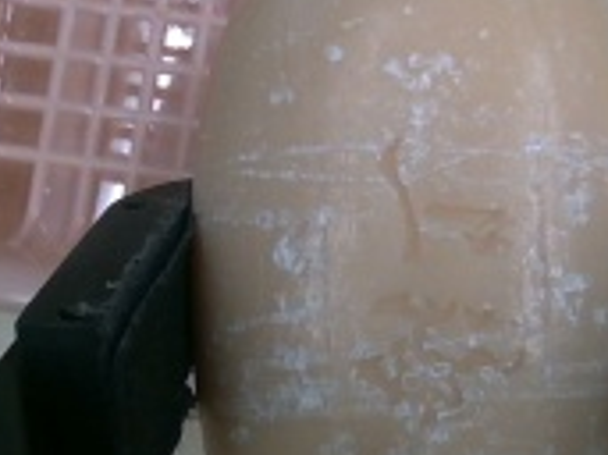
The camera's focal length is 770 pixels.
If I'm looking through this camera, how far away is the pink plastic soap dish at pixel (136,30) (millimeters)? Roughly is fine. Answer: 154 millimetres
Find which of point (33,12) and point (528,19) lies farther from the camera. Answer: point (33,12)
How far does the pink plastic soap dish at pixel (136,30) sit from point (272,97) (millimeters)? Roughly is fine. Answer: 82 millimetres
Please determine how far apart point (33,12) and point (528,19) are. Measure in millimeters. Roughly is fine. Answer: 109 millimetres
